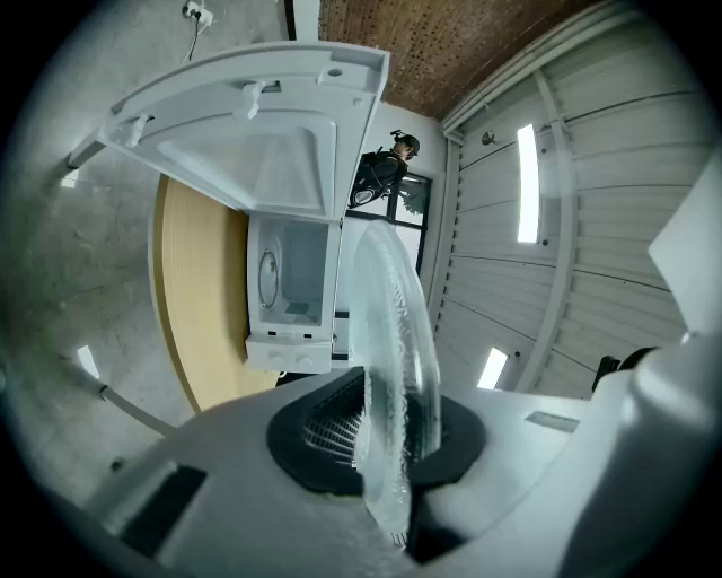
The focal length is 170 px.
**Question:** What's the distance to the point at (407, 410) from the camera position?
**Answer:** Roughly 6.8 cm

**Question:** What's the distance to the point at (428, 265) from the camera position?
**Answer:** Roughly 297.0 cm

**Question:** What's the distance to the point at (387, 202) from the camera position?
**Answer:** Roughly 277.9 cm

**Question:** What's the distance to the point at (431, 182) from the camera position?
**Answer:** Roughly 280.6 cm

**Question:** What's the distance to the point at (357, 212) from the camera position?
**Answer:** Roughly 270.0 cm

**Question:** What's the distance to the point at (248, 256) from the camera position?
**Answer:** Roughly 39.2 cm

